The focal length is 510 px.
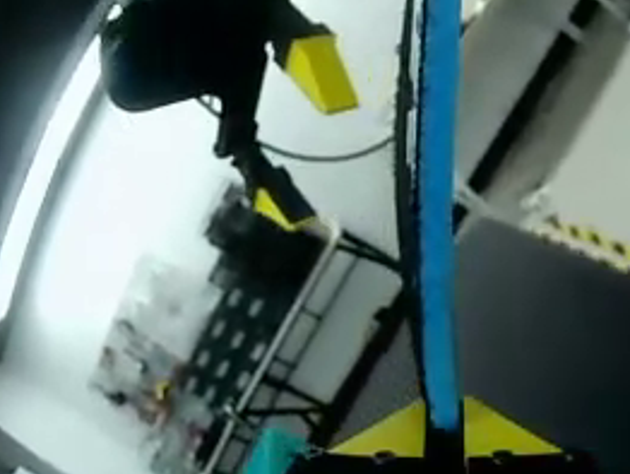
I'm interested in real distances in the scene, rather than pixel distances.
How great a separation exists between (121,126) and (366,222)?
1715 millimetres

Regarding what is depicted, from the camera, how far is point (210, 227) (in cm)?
281.9

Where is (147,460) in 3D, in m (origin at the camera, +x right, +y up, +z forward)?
(-1.353, -1.662, 3.471)

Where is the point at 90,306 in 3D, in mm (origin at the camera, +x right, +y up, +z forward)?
(-1620, -492, 3343)

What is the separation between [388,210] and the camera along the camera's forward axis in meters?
3.059

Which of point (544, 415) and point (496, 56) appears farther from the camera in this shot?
point (496, 56)

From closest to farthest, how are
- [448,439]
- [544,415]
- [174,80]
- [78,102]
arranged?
[448,439], [174,80], [544,415], [78,102]

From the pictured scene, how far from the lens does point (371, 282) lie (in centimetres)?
319.8

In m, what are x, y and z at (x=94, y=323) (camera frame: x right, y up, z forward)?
(-1.600, -0.611, 3.366)

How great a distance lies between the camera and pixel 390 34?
286.7 centimetres

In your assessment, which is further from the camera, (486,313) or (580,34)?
(580,34)

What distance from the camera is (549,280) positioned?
1.628 feet

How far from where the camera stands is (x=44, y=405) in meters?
3.391

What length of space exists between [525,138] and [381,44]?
1.077 metres

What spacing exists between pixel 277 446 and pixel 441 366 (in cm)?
58.6

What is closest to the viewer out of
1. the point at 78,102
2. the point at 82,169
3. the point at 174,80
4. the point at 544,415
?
the point at 174,80

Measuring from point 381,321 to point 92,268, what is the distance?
6.519ft

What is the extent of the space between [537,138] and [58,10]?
306.8 centimetres

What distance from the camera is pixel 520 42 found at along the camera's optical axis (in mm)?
2930

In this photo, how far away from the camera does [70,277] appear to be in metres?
3.323

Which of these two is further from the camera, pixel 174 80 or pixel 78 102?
pixel 78 102

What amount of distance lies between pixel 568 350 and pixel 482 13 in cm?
234.0

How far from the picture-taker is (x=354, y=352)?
3.313 m
